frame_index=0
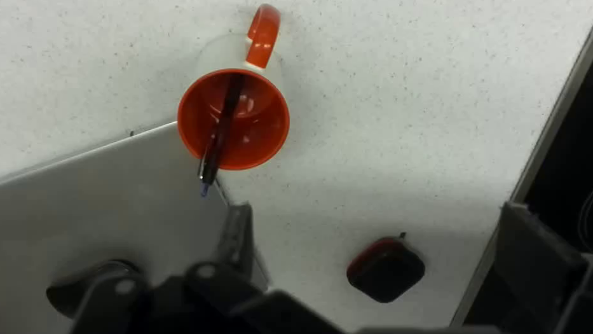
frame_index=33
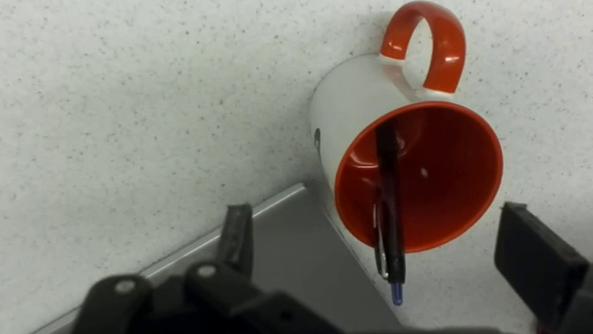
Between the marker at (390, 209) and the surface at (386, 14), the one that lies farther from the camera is the surface at (386, 14).
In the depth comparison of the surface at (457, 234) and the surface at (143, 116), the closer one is the surface at (457, 234).
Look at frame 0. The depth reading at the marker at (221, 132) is 0.363 m.
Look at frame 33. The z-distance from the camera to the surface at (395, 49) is 0.276 m.
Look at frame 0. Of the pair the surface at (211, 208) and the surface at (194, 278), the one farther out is the surface at (211, 208).
